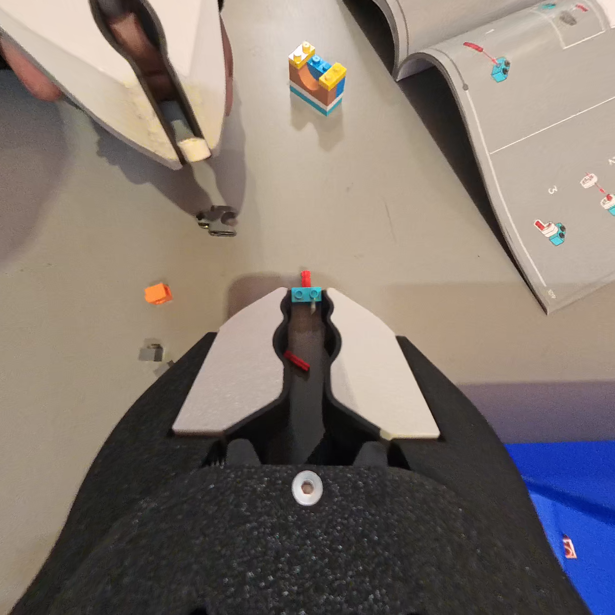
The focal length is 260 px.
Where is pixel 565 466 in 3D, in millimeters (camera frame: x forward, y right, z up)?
(97, 97, -60)

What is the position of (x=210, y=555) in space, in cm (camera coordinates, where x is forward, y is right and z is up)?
(4.1, -1.6, -4.0)

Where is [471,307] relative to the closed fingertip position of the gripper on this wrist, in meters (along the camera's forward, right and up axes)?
(0.004, 0.095, -0.008)

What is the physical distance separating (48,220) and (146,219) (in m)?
0.06

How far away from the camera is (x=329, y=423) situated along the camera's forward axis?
2.98 inches

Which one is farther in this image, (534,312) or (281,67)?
(281,67)

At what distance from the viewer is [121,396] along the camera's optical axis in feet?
0.45

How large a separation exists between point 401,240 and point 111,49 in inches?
5.60

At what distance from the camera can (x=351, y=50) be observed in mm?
179

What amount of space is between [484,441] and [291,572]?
52 mm

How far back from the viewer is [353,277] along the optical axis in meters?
0.15

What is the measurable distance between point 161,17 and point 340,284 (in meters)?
0.12

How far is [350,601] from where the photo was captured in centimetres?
3.8

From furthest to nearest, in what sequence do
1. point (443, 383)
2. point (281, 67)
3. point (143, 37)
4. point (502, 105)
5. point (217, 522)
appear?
1. point (281, 67)
2. point (502, 105)
3. point (143, 37)
4. point (443, 383)
5. point (217, 522)

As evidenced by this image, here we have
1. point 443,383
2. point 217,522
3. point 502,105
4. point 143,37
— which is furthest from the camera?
point 502,105

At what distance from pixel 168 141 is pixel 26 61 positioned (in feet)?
0.17

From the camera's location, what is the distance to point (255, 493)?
0.05m

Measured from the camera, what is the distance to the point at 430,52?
0.14 metres

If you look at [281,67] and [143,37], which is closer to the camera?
[143,37]

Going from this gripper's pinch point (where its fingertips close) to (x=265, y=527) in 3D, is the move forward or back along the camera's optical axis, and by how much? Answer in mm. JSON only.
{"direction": "back", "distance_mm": 100}

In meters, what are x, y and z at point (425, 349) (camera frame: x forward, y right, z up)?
(0.144, 0.066, -0.023)

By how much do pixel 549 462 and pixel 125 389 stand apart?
19.7 centimetres

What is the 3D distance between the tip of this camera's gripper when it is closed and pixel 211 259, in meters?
0.06

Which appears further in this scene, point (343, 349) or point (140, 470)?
point (343, 349)

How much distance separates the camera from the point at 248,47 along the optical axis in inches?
7.01

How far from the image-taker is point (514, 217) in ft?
0.49

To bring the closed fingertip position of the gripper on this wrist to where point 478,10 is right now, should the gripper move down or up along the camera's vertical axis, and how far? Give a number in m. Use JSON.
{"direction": "up", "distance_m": 0.182}
